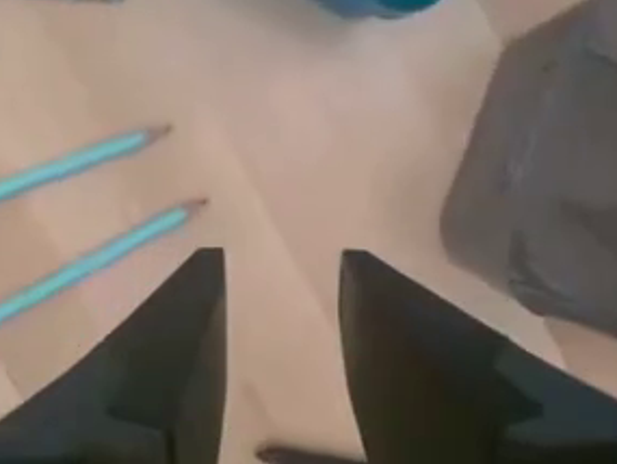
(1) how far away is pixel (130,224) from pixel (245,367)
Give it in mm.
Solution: 88mm
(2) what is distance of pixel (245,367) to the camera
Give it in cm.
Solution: 34.0cm
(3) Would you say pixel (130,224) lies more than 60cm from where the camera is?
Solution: no
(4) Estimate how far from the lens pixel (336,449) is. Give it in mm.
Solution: 354mm
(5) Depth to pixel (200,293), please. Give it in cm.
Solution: 8.5cm
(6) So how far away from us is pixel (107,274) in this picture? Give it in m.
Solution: 0.321m
